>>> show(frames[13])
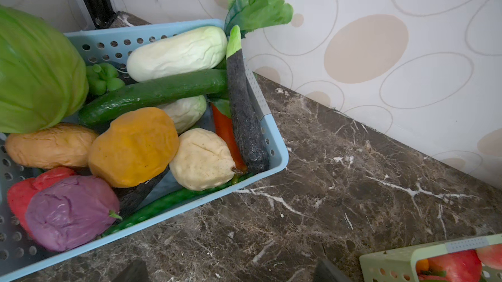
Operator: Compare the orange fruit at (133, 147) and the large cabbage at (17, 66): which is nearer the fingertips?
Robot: the orange fruit
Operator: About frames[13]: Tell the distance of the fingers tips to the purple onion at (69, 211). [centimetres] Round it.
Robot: 12 centimeters
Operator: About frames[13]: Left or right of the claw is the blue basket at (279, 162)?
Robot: right
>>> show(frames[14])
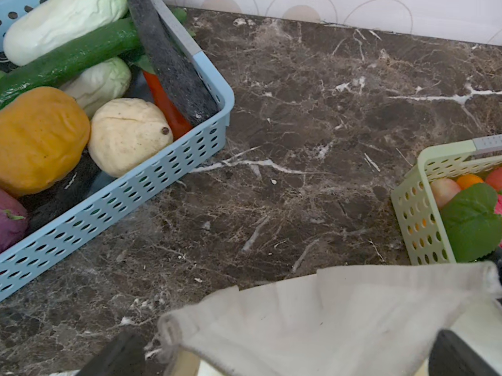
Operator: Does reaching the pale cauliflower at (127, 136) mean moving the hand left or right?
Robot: left
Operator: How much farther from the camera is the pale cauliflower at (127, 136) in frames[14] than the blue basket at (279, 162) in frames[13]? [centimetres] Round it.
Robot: 5 centimeters
